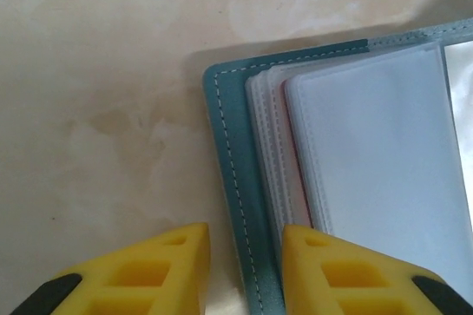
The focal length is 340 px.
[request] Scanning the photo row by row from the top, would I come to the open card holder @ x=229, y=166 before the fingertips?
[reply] yes
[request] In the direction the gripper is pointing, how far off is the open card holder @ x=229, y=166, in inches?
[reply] 0.6 in
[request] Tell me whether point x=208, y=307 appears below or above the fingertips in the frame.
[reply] below
